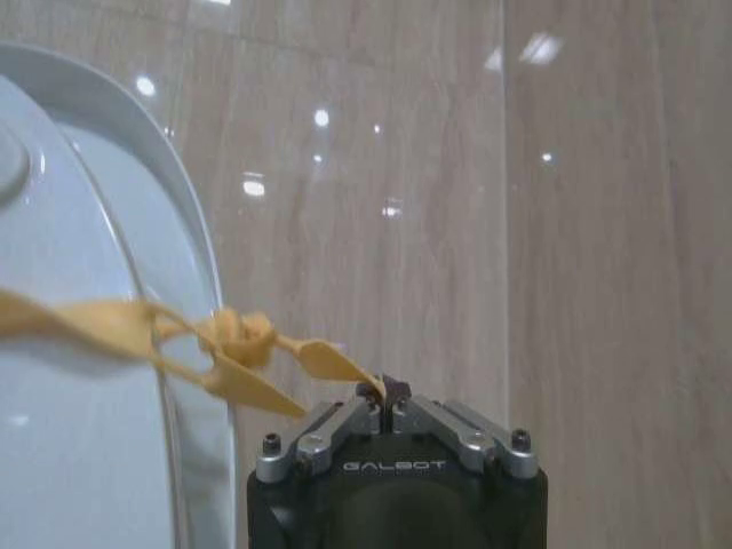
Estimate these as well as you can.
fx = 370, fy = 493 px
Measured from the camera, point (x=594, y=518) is 38.6cm away.
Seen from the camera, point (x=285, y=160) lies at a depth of 50.0cm.
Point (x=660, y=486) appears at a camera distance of 31.9cm.
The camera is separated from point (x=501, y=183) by 54.8cm.
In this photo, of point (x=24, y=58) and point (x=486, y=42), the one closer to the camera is point (x=24, y=58).
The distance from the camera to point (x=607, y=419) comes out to 38.1cm.
